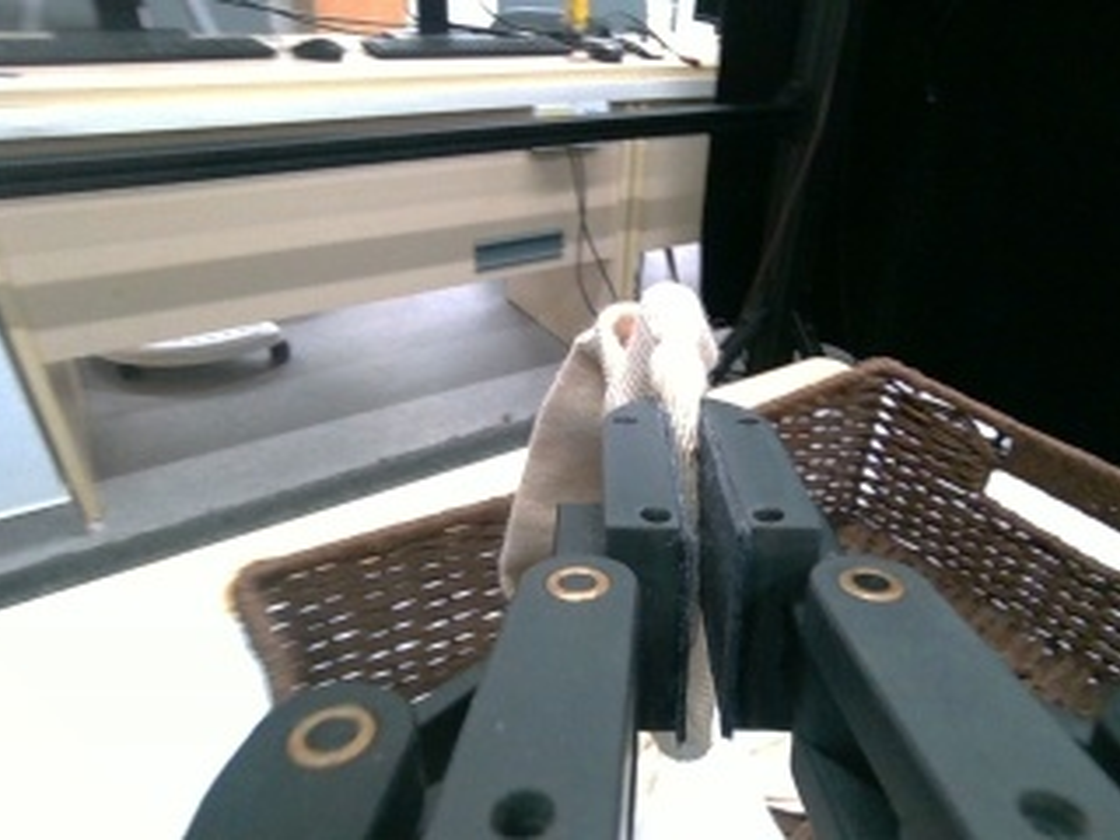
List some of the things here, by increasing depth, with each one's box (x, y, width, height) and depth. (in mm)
1. brown wicker basket: [231, 497, 280, 203], 335 mm
2. black computer mouse: [290, 38, 56, 25], 1448 mm
3. black keyboard: [360, 32, 210, 28], 1644 mm

